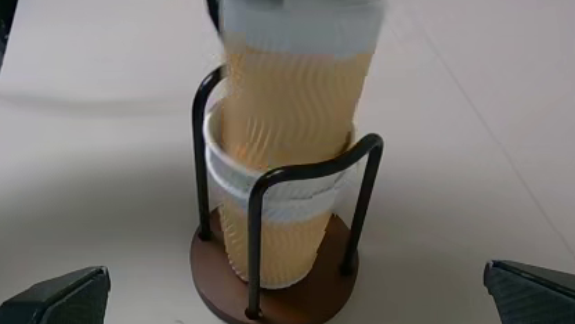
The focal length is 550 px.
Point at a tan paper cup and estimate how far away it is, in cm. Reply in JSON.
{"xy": [299, 49], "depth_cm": 20.6}
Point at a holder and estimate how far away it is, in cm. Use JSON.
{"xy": [296, 309], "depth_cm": 30.0}
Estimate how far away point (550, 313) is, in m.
0.083
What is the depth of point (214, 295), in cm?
30.8
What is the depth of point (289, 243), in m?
0.268
